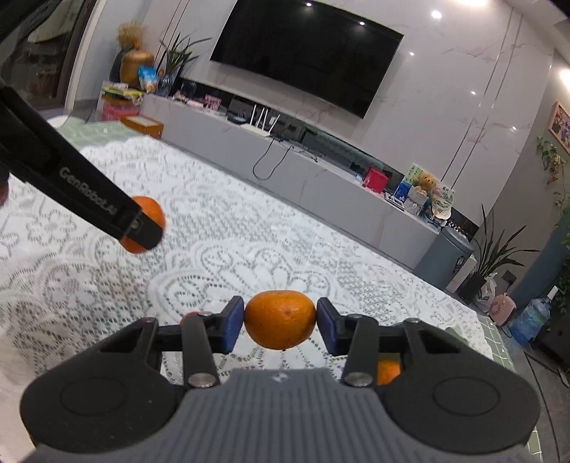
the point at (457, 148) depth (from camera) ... 149.3 centimeters
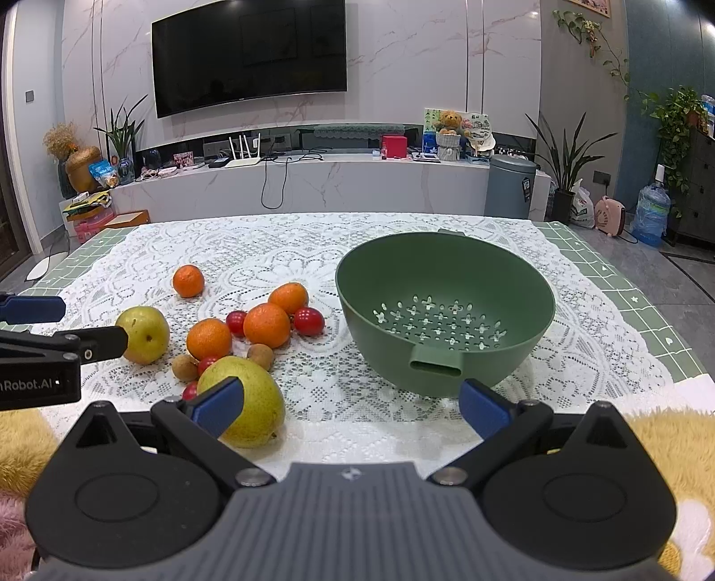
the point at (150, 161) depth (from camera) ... 192.8 centimeters
